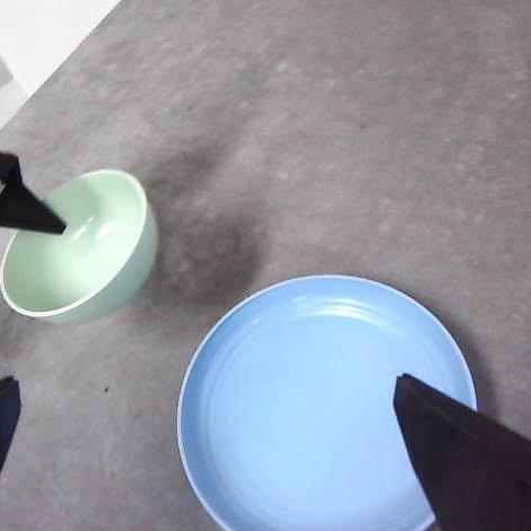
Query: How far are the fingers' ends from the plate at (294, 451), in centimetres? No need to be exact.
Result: 25 cm
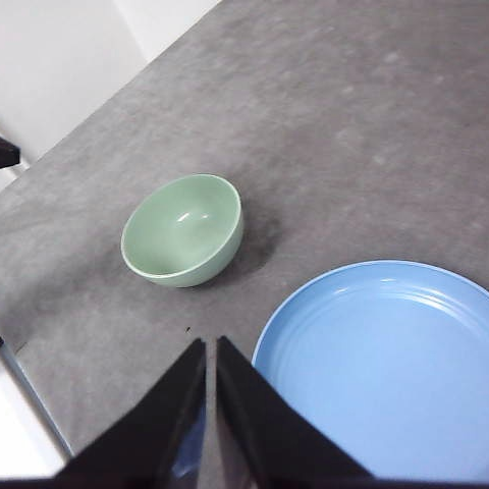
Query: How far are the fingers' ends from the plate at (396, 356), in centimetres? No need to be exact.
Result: 28 cm
